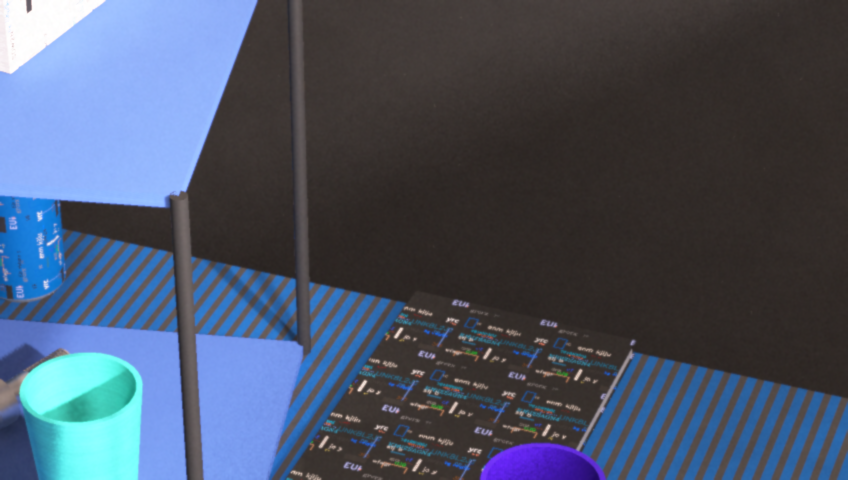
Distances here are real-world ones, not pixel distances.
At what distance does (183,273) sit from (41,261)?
459 millimetres

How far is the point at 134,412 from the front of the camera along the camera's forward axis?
1392 millimetres

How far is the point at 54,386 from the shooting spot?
1.43 metres

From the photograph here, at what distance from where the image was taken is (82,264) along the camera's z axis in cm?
169.3

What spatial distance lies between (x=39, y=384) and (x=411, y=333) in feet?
0.92

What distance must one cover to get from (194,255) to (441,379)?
58.5cm

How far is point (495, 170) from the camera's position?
1964mm

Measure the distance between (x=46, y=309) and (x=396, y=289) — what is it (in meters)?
0.46

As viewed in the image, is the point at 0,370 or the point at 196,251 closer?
the point at 0,370

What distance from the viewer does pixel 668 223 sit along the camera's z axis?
193.4cm

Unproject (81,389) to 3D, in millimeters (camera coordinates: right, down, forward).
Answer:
(-190, 83, 1434)

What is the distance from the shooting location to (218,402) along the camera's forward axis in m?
1.56

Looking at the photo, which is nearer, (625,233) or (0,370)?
(0,370)

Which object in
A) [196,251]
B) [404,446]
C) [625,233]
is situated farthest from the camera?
[196,251]

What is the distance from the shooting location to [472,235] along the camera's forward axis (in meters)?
2.00

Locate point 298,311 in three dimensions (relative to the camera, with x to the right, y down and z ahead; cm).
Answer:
(-7.7, 4.4, 159.2)

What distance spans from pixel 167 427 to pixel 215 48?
1.058ft

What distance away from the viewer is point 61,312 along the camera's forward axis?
1.65m

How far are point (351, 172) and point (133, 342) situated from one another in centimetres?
43.9

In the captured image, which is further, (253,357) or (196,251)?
(196,251)

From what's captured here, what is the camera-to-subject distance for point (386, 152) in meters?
1.99

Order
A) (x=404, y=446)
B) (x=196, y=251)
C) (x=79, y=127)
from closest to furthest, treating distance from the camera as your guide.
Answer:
1. (x=79, y=127)
2. (x=404, y=446)
3. (x=196, y=251)

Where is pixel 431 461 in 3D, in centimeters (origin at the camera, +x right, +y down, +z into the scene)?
(0.4, 12.9, 150.4)
